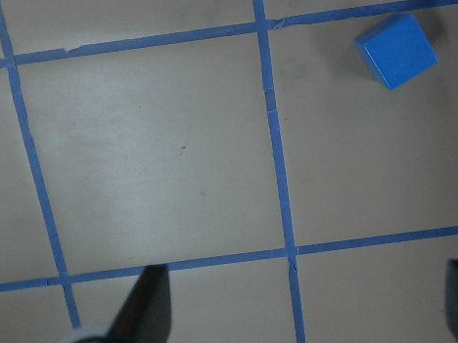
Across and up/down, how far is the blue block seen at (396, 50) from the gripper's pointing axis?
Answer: Right 0.095 m, up 0.082 m.
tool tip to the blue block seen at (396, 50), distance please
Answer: 0.273 m.
